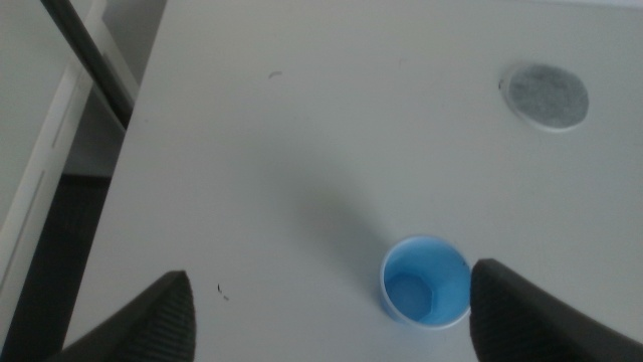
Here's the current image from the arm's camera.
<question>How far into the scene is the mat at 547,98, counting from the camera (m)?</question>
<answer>0.502 m</answer>
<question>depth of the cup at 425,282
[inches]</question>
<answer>16.0 in</answer>
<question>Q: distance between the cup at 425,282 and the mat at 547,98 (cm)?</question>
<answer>25.7 cm</answer>
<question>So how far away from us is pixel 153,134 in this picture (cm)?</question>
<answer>47.6 cm</answer>
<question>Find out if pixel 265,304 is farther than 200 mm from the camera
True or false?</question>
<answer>true</answer>
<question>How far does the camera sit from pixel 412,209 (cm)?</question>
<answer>44.6 cm</answer>
